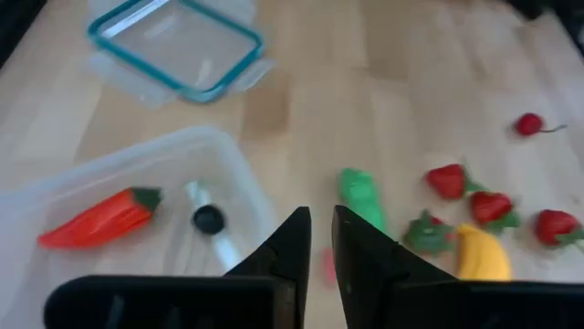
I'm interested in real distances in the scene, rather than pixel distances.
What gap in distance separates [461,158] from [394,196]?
94 mm

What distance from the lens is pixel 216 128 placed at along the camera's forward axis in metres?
0.288

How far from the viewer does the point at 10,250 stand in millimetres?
213

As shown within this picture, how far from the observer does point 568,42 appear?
436 millimetres

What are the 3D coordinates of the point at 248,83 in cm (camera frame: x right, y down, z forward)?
(-5.0, -9.1, 32.1)

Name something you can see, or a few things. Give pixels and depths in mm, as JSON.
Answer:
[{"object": "red pepper", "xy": [96, 217], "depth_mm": 209}]

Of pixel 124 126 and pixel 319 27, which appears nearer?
pixel 124 126

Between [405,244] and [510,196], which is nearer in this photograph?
[405,244]

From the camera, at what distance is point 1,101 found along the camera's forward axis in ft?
0.890

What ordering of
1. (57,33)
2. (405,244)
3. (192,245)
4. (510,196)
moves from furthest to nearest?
(57,33), (510,196), (405,244), (192,245)

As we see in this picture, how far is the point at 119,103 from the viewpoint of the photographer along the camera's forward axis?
287 millimetres

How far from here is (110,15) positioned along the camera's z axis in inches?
12.93

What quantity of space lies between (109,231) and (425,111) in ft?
1.070

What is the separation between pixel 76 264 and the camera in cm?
21.7

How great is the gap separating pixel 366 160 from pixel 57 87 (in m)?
0.311

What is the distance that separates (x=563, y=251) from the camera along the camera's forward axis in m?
0.273

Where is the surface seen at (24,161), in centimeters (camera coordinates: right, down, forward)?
(-23.0, -0.5, 24.9)

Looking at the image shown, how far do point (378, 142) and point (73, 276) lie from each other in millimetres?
285
